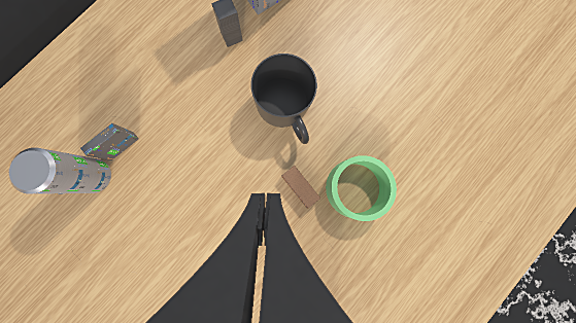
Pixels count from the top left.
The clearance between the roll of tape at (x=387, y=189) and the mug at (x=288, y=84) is 5.5 centimeters.
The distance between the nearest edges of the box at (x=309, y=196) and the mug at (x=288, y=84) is 3.4 centimeters.
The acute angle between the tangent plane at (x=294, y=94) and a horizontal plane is 0°.
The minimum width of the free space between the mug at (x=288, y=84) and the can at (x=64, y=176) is 24.1 centimeters.
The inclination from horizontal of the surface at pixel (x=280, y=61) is 88°.
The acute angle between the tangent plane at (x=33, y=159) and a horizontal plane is 0°.
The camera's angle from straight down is 6°.
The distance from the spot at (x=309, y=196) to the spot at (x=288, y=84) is 18.3 centimeters.
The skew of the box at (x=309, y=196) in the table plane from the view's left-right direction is 51°.
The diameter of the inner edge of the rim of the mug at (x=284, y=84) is 8.6 centimeters.
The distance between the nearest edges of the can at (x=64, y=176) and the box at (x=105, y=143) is 0.7 centimeters.
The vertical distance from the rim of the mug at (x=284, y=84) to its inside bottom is 8.2 centimeters.
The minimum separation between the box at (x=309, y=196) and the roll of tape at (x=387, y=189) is 1.4 centimeters.
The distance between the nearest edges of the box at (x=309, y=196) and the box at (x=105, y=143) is 23.1 centimeters.
